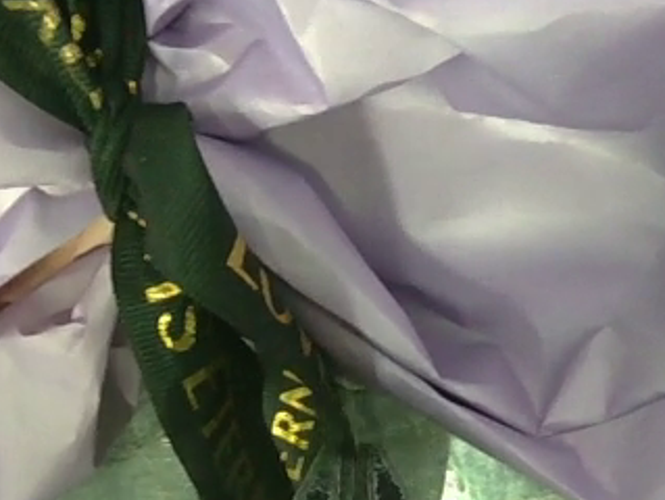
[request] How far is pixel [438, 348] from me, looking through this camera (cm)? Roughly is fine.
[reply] approx. 14 centimeters
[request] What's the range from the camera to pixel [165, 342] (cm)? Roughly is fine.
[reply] approx. 13 centimeters
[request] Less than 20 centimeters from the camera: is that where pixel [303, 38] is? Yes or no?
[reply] yes
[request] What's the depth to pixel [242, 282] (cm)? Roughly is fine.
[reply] approx. 12 centimeters
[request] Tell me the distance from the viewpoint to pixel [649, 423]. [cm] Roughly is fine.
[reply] approx. 13 centimeters
